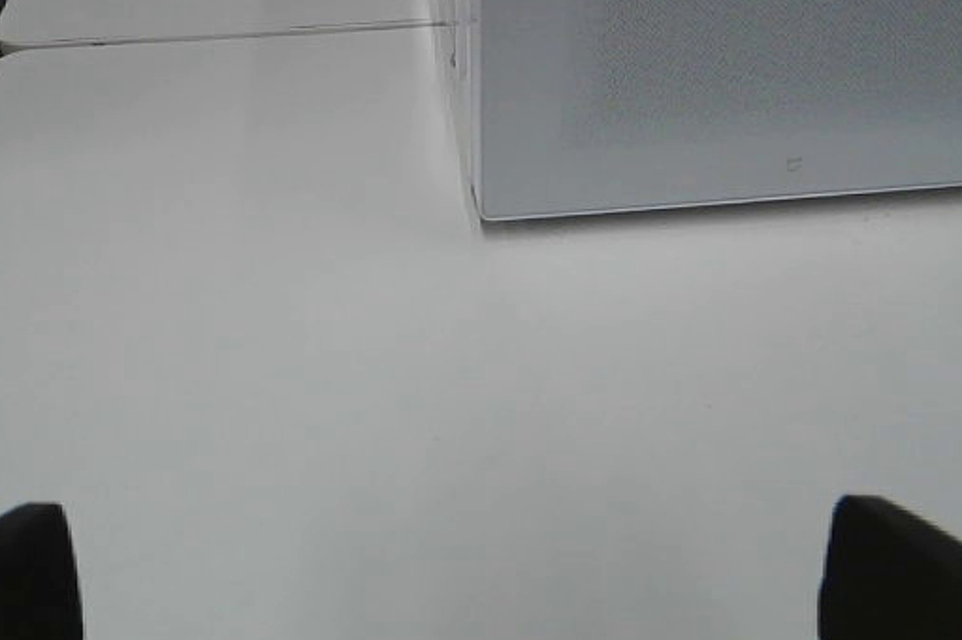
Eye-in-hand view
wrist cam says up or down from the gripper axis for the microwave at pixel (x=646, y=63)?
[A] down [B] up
[B] up
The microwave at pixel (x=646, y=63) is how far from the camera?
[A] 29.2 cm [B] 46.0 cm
[B] 46.0 cm
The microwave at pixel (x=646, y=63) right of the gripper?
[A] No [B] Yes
[B] Yes
